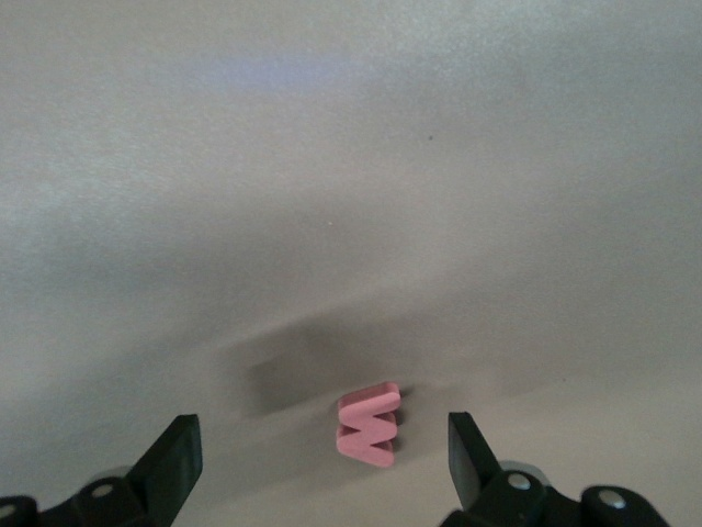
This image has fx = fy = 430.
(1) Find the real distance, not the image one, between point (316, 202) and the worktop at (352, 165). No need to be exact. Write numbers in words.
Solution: eighteen millimetres
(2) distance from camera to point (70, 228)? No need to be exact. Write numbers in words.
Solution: one hundred forty-eight millimetres
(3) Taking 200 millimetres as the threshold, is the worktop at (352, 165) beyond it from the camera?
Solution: no
